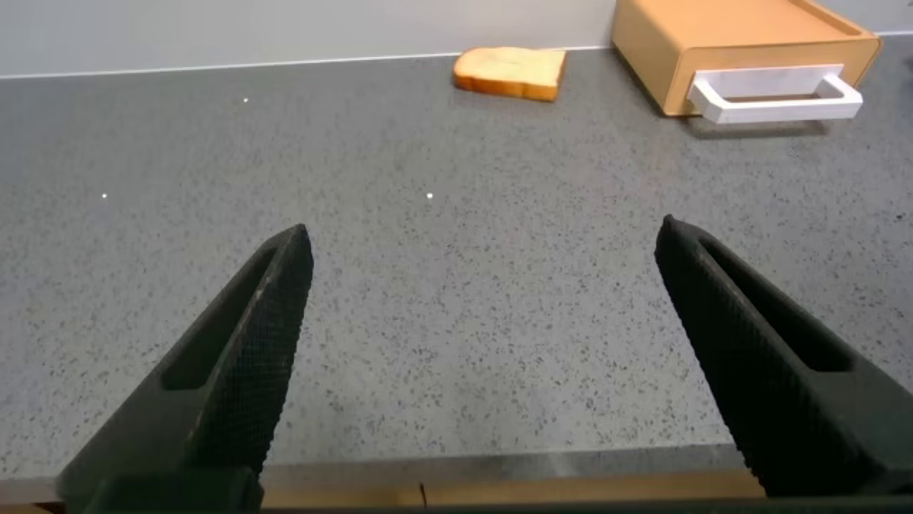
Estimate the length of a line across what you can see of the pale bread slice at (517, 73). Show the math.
Real size ~ 13.3 cm
Opposite edges: (454, 69), (560, 76)
Size in the image = sqrt((560 - 454)**2 + (76 - 69)**2) = 106 px
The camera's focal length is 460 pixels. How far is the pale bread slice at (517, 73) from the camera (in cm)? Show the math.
Depth = focal length * real size / size in the image = 460 * 13.3 / 106 = 57.7 cm
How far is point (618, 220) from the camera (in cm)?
42.2
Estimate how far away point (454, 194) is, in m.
0.454
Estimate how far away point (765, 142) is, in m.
0.497
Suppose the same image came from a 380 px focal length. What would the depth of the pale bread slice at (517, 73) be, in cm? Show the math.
Depth = focal length * real size / size in the image = 380 * 13.3 / 106 = 47.7 cm
